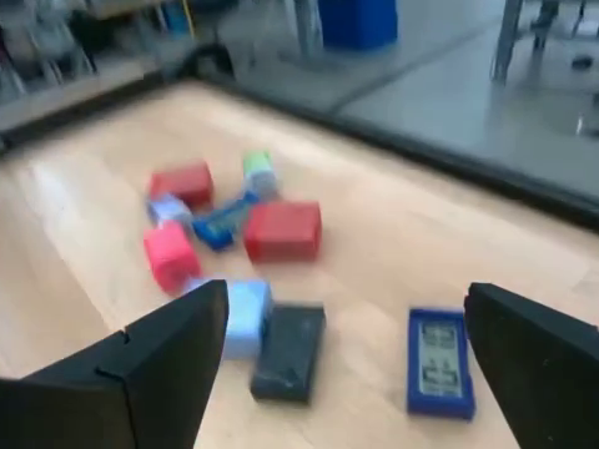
> Give the 3D coordinates of the grey digit display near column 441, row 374 relative to the camera origin, in inches, with the axis convention x right, y up, z forward.
(2.9, -3.3, 8.7)
